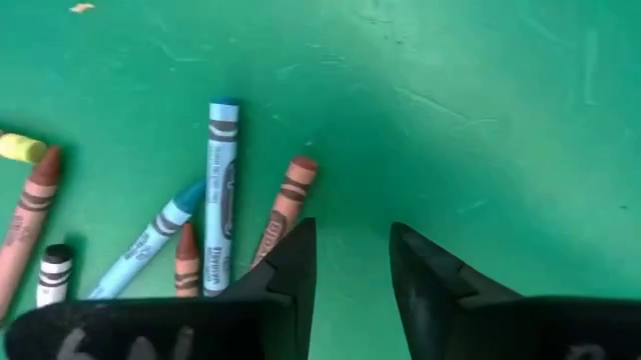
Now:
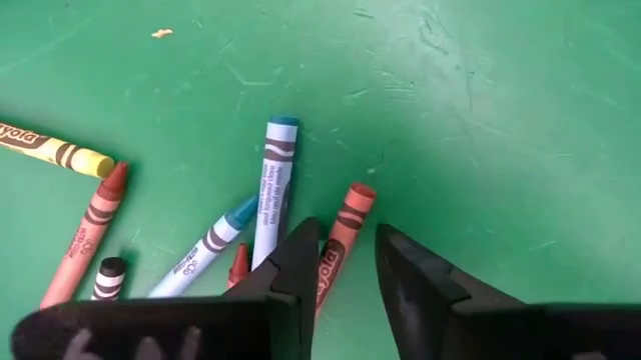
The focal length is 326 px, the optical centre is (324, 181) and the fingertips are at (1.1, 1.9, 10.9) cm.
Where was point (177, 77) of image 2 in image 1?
[105, 55]
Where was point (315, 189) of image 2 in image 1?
[257, 165]
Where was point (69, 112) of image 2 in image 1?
out of view
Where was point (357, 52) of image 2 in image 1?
[287, 24]
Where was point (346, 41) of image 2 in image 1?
[276, 13]
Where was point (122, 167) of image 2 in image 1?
[55, 151]
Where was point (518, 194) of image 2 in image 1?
[447, 159]
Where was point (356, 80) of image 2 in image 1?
[287, 53]
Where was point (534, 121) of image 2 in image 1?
[458, 88]
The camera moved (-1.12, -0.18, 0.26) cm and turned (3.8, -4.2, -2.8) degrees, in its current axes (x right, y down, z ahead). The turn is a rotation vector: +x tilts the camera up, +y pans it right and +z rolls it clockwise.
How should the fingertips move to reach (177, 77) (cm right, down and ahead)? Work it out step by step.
Same point in image 1: (105, 55)
Lens distortion: small
Without the rotation = (105, 55) rotated by (-3.8, 4.2, 2.8) degrees = (148, 75)
Disparity in x = 148 − 177 = -29 px
Pixels from centre = 148 − 324 = -176 px
Depth = (focal length × move right − pixels from centre × move ahead) / disparity = (326 × (-1.12) − (-176) × 0.26) / (-29) = (-365.12 − (-45.76)) / (-29) = -319.36 / (-29) = 11.0 cm
Right of the camera = (x − centre x) × depth / focal length = (177 − 324) × 11.0 / 326 = -5.0 cm
Down from the camera = (y − centre y) × depth / focal length = (77 − 181) × 11.0 / 326 = -3.5 cm
From the fingertips = (right, down, depth) − fingertips = (-5.0, -3.5, 11.0) − (1.1, 1.9, 10.9) = (-6.1, -5.4, 0.1) cm
Between the fingers? no
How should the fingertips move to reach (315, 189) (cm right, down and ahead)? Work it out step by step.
Same point in image 1: (257, 165)
Lens distortion: small
Without the rotation = (257, 165) rotated by (-3.8, 4.2, 2.8) degrees = (282, 184)
Disparity in x = 282 − 315 = -33 px
Pixels from centre = 282 − 324 = -42 px
Depth = (focal length × move right − pixels from centre × move ahead) / disparity = (326 × (-1.12) − (-42) × 0.26) / (-33) = (-365.12 − (-10.92)) / (-33) = -354.2 / (-33) = 10.7 cm
Right of the camera = (x − centre x) × depth / focal length = (315 − 324) × 10.7 / 326 = -0.3 cm
Down from the camera = (y − centre y) × depth / focal length = (189 − 181) × 10.7 / 326 = 0.3 cm
From the fingertips = (right, down, depth) − fingertips = (-0.3, 0.3, 10.7) − (1.1, 1.9, 10.9) = (-1.4, -1.6, -0.2) cm
Between the fingers? maybe
